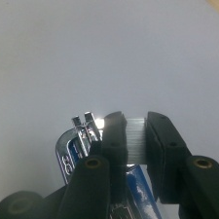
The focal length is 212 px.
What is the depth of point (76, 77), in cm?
21.2
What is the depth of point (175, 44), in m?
0.23
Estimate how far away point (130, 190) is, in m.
0.15
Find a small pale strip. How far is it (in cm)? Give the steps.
Pixel: (134, 139)
Edge pixels: (135, 118), (135, 163)
Apparent size = 163 - 118 = 45 px
Real size ~ 2.4 cm
Distance = focal length * real size / apparent size = 212 * 2.4 / 45 = 11.3 cm
